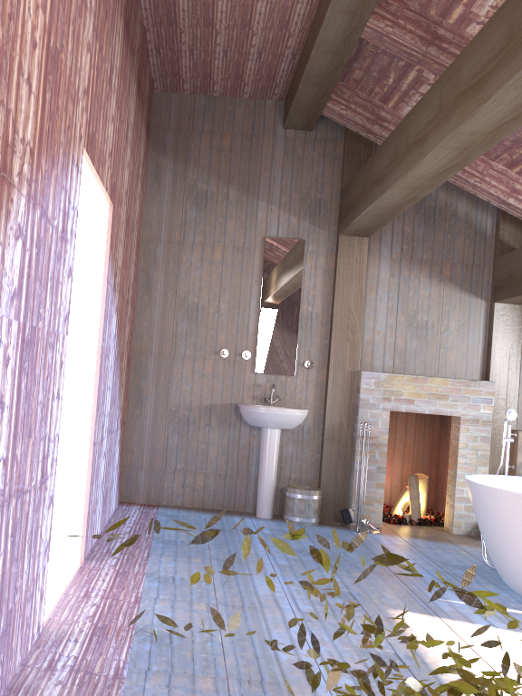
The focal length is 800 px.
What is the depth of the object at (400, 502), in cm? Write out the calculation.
Edges: (408, 488), (392, 515)
True size ≈ 28.5 cm
Size in the image = sqrt((408 - 392)^2 + (515 - 488)^2) = 31 px
Distance from the camera = focal length * true size / size in the image = 800 * 28.5 / 31 = 735.5 cm
